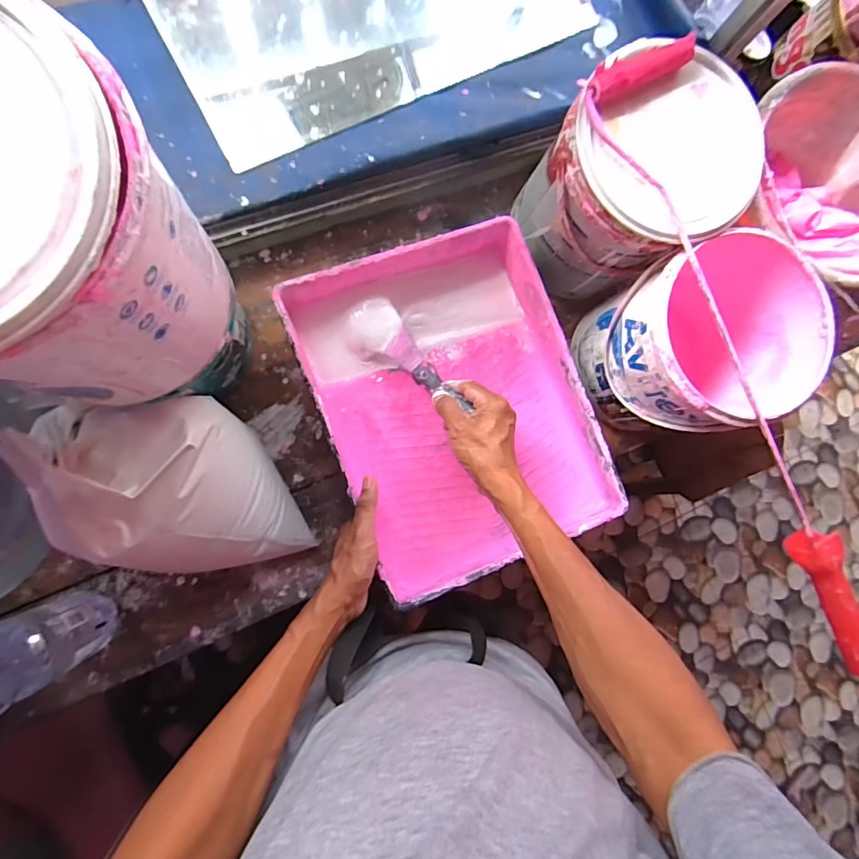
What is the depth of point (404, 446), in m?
0.495
